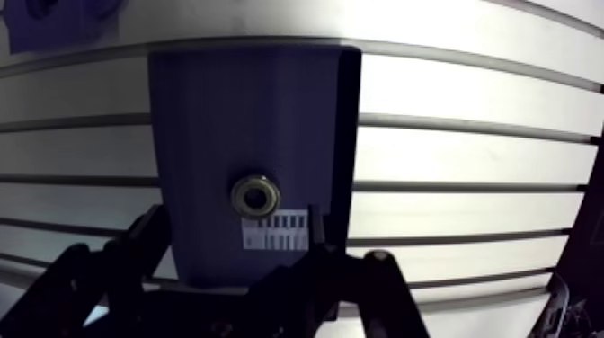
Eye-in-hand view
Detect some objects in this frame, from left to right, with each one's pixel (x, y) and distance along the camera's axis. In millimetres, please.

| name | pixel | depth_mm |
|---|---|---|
| metal ring | [253, 197] | 240 |
| purple plastic block | [287, 114] | 222 |

